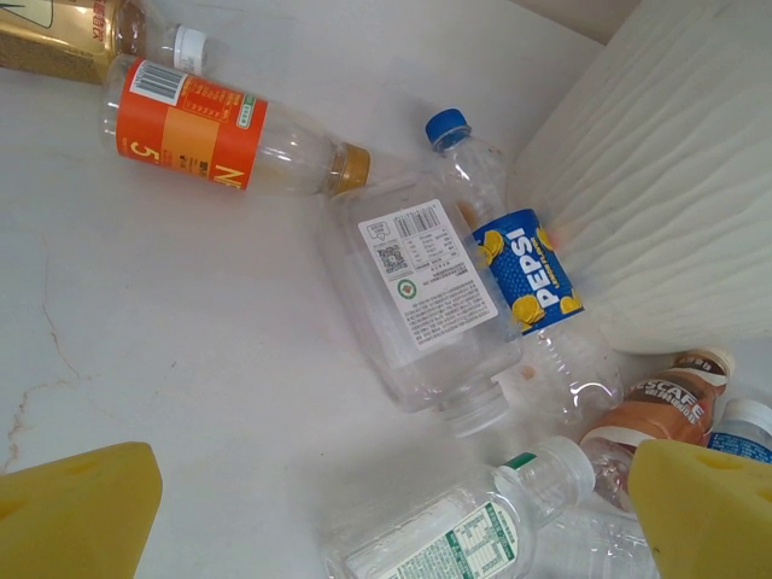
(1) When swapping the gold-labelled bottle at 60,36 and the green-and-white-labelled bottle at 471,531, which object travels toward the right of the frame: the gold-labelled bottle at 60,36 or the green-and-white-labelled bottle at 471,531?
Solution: the gold-labelled bottle
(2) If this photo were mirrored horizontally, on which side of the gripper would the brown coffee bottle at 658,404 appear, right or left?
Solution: left
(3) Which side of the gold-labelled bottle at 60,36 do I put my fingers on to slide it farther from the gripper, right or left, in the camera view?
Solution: right
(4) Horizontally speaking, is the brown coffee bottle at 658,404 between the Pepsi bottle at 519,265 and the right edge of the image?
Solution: yes
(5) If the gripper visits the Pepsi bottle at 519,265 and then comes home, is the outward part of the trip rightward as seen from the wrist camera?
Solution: yes
